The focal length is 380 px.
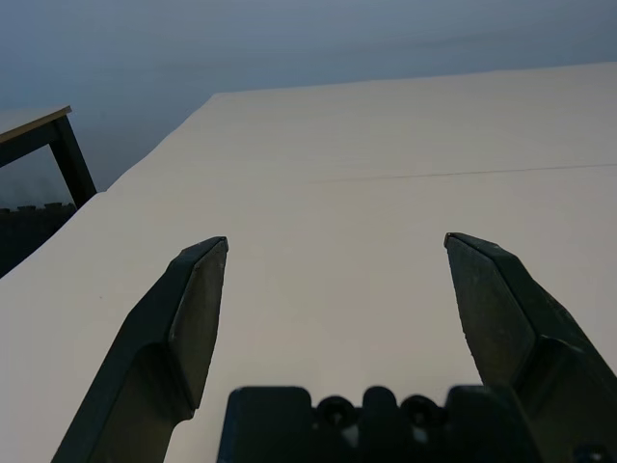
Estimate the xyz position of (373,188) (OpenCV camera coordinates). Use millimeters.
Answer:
(64, -44, 392)

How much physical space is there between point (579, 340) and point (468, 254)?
1.51 inches

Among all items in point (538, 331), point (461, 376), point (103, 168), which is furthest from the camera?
point (103, 168)

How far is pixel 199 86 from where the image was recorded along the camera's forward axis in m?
0.910

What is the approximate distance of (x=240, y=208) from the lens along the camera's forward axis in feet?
1.228

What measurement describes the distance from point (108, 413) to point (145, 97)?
3.454 ft

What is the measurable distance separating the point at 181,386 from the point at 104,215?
34.6 centimetres

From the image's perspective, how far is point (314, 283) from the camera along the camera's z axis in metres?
0.269

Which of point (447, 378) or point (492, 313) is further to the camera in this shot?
point (447, 378)

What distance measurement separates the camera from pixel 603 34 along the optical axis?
717mm

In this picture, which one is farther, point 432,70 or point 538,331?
point 432,70

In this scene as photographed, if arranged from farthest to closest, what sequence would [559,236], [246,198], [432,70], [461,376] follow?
1. [432,70]
2. [246,198]
3. [559,236]
4. [461,376]

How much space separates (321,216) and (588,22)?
0.724 m

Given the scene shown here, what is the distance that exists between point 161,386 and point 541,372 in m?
0.078

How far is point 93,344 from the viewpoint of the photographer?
8.62 inches

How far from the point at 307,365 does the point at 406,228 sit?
166mm

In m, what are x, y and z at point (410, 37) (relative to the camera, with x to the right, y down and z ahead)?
(0.197, -0.386, 0.755)

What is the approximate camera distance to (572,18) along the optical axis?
2.317 ft

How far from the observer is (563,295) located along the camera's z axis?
0.244 meters

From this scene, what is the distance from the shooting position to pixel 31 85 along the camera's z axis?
1013 millimetres

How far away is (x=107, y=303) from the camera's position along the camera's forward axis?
25.4cm

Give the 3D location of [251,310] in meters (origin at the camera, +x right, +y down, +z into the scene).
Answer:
(-0.039, 0.051, 0.245)
